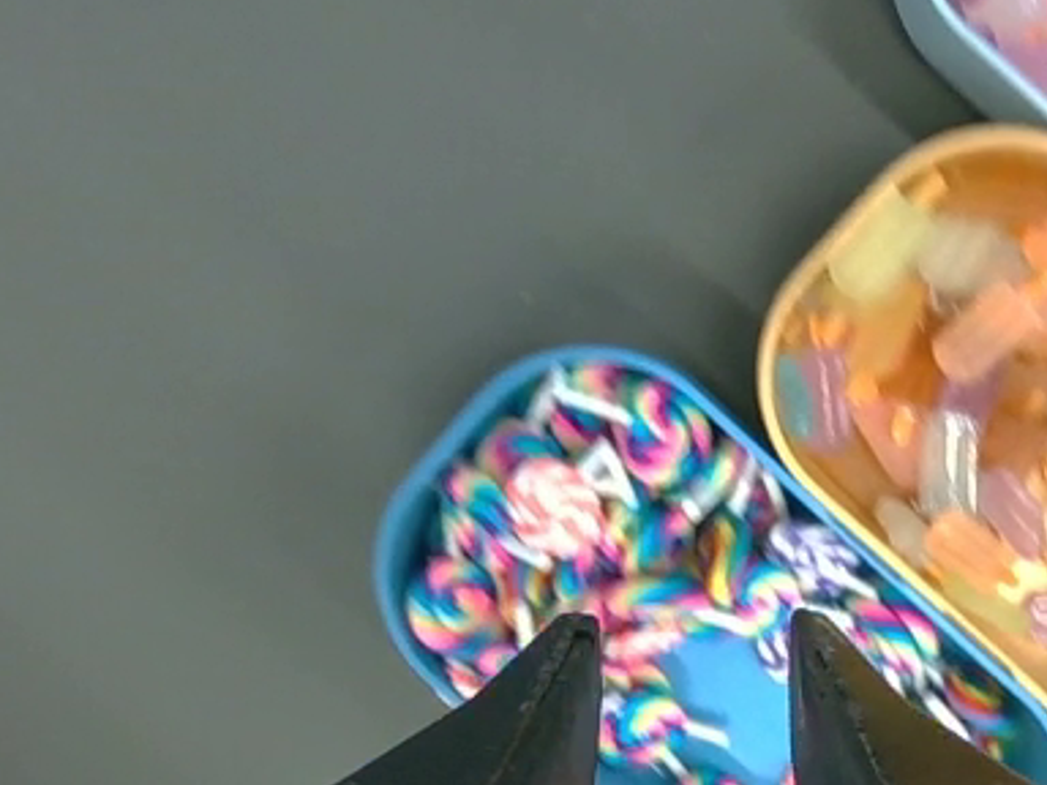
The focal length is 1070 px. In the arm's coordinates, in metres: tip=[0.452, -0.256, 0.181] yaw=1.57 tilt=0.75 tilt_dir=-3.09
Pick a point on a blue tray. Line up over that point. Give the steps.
Blue tray: at (715, 671)
Going straight down, the gripper lands at: (722, 517)
Offset right in the image: about -0.003 m
Offset up in the image: about -0.048 m
Image right, in the arm's axes = (cos(yaw), sin(yaw)) = (cos(1.57), sin(1.57)) = (0.001, 1.000)
Image up, in the arm's axes = (-sin(yaw), cos(yaw)) = (-1.000, 0.001)
Move = offset right * image right + offset up * image up = -0.003 * (0.001, 1.000) + (-0.048) * (-1.000, 0.001) = (0.048, -0.003) m
Target = tip + move = (0.452, -0.256) + (0.048, -0.003) = (0.500, -0.259) m
Length of the move = sqrt(0.048^2 + (-0.003)^2) = 0.048 m
Lined up before the move (within 0.02 m)? 0.048 >= 0.02, so no
